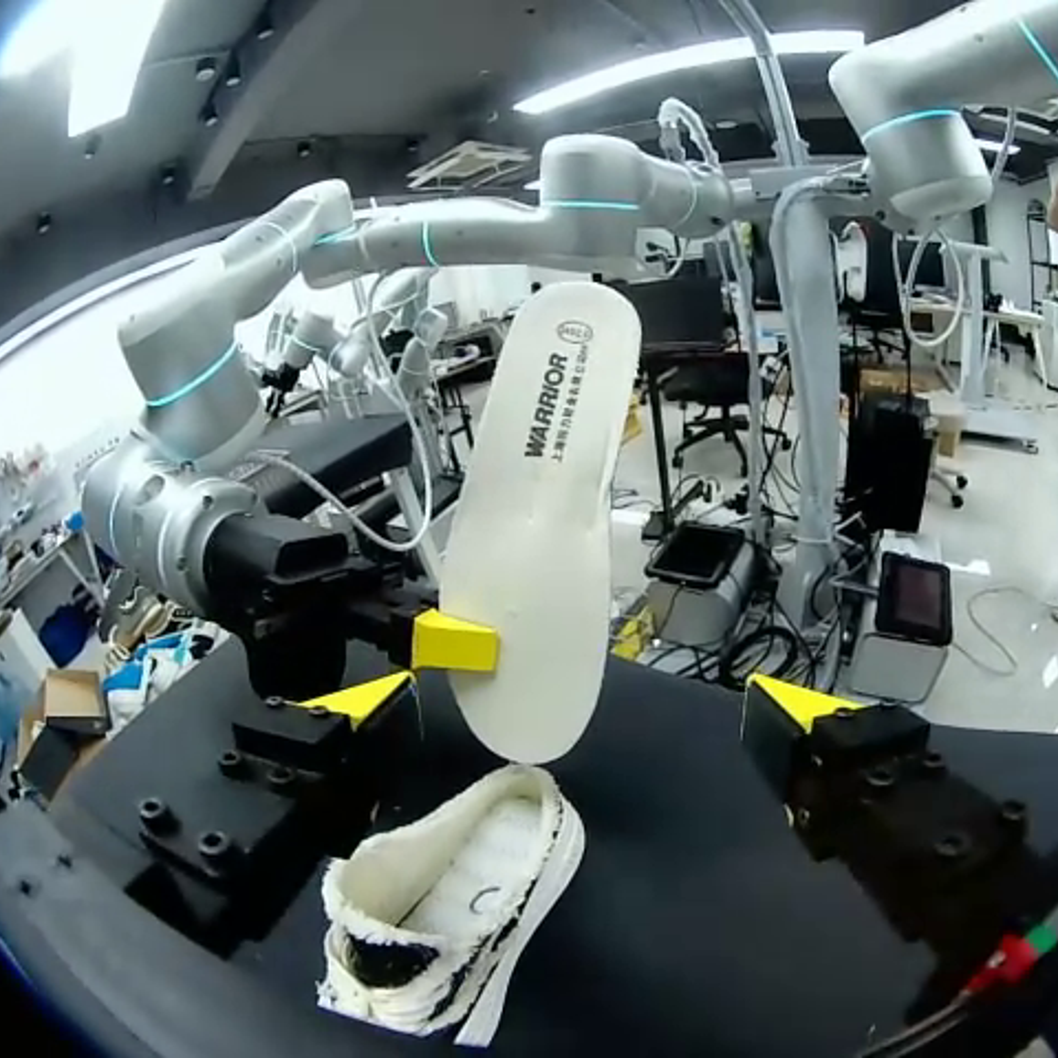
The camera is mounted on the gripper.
[INFO] the white printed insole at (527, 545) width: 2.8in
[INFO] spatial distance the shoe at (435, 904) to the white printed insole at (527, 545): 9.7in
